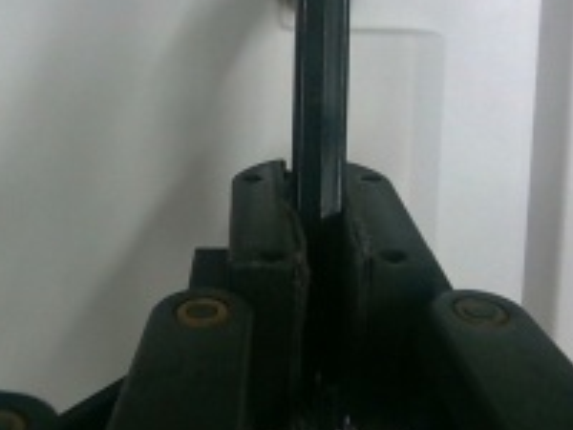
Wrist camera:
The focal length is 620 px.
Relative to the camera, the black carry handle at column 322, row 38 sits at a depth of 8.8 cm.
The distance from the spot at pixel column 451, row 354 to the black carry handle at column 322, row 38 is 4.6 cm.
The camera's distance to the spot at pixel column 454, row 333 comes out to 7.2 cm.
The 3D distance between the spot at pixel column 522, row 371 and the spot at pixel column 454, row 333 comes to 0.8 cm.
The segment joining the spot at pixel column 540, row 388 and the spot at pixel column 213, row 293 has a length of 3.8 cm.
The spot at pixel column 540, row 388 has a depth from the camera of 6.3 cm.
